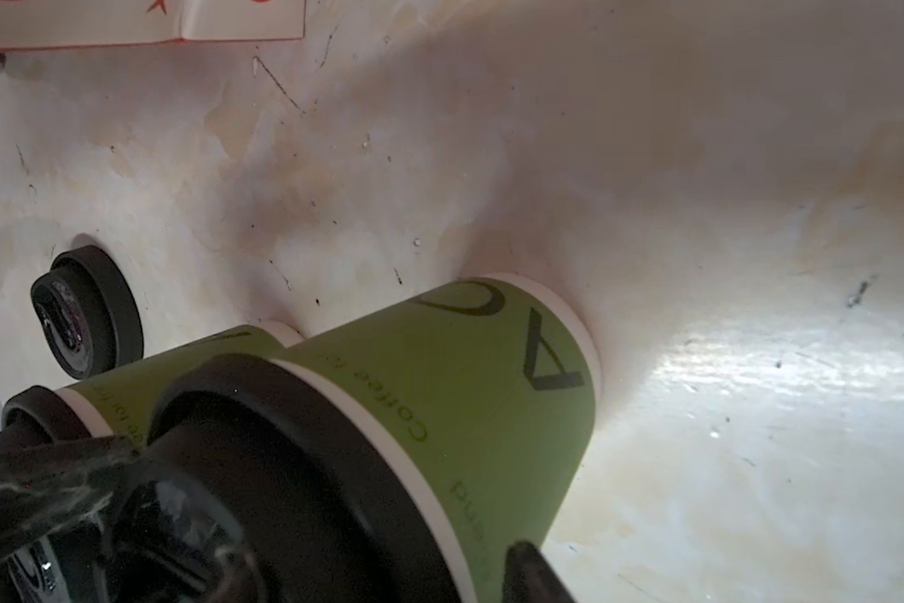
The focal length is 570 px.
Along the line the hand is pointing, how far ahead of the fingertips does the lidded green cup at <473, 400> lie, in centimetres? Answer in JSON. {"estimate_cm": 3.3}
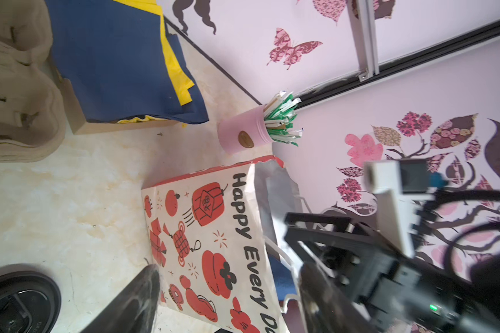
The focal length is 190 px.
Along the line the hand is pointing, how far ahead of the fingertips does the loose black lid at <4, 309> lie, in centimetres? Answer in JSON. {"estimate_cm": 6.2}
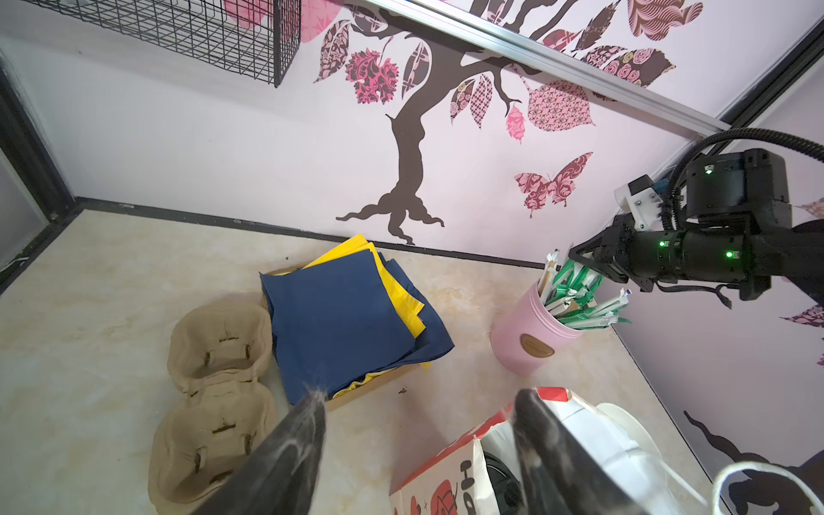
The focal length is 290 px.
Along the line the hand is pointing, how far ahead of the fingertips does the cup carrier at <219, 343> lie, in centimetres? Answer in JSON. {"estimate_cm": 23.7}
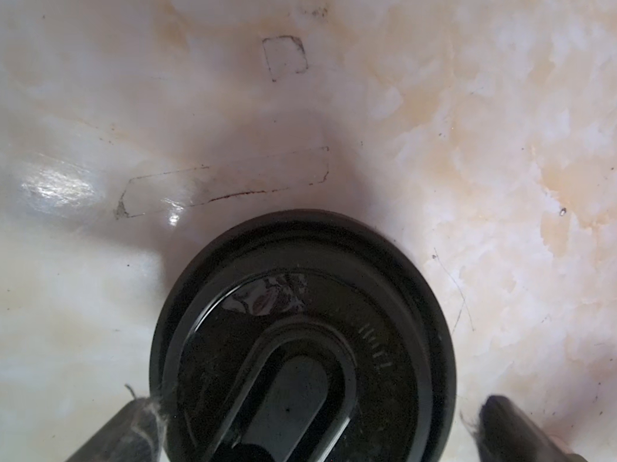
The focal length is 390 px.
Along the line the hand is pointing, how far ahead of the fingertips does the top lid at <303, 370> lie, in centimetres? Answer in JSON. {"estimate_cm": 0.9}
